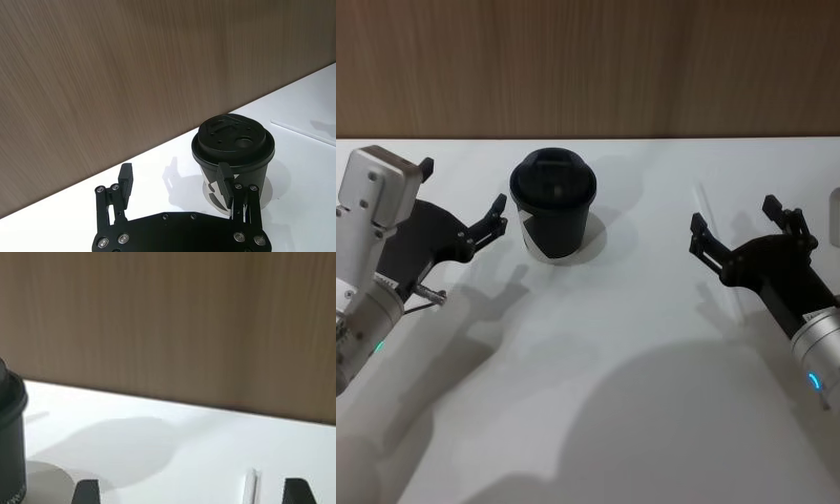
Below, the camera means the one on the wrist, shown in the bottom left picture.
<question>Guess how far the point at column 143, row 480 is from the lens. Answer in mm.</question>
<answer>350 mm or so.</answer>
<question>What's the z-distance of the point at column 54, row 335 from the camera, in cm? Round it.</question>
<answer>It's 46 cm away.</answer>
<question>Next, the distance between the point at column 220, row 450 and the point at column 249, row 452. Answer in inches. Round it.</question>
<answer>About 1 in.</answer>
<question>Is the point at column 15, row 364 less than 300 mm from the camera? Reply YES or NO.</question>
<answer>NO</answer>
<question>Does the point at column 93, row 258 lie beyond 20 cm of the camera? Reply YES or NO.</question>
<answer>YES</answer>
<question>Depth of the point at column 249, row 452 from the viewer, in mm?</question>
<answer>Estimated at 381 mm.</answer>
